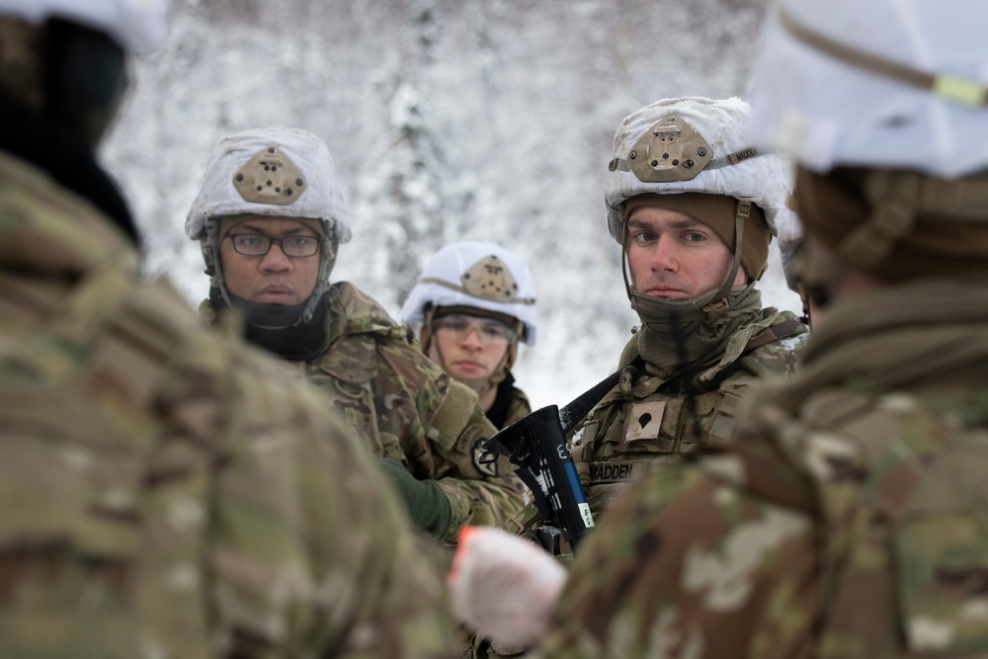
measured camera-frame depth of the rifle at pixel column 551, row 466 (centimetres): 234
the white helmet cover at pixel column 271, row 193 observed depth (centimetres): 265
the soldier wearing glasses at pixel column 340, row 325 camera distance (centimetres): 271
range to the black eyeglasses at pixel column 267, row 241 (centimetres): 267
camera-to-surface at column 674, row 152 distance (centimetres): 241
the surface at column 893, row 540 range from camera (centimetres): 147
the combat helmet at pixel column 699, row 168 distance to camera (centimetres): 240
